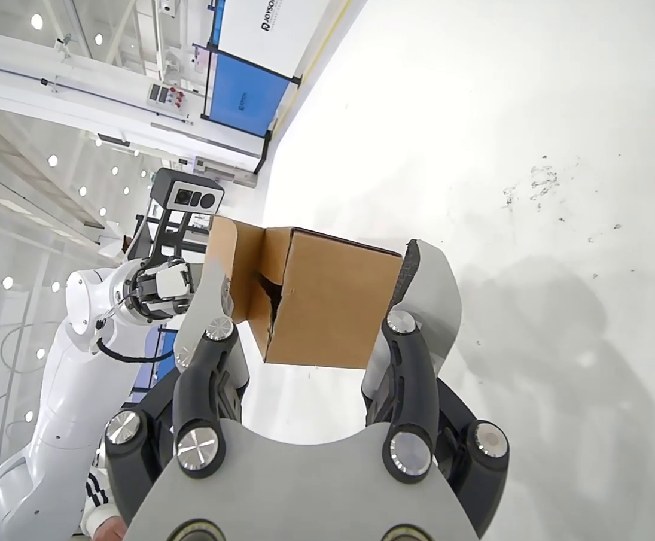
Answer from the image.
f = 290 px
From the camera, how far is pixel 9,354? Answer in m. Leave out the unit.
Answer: 3.5
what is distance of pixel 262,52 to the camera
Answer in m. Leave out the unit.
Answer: 2.9
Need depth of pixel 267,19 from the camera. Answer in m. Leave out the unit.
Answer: 2.6
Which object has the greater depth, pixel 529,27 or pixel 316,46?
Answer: pixel 316,46
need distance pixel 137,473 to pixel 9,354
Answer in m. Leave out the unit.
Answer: 5.6
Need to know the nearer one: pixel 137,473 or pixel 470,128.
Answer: pixel 137,473
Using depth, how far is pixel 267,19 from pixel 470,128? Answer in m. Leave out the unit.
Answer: 3.5
